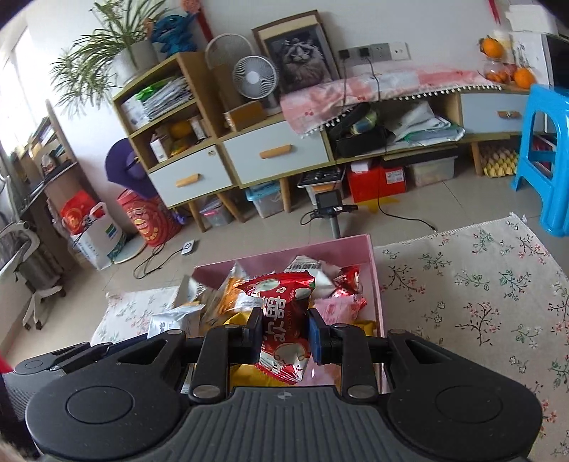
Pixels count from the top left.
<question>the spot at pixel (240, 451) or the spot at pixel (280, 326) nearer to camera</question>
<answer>the spot at pixel (240, 451)</answer>
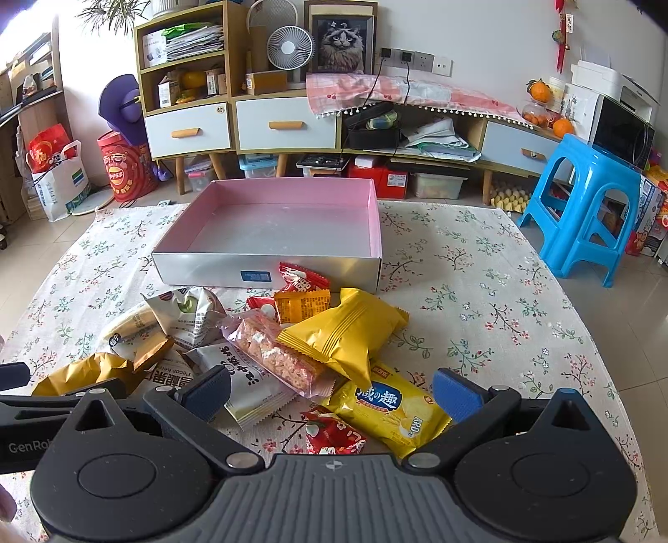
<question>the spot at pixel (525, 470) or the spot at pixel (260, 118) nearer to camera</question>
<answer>the spot at pixel (525, 470)</answer>
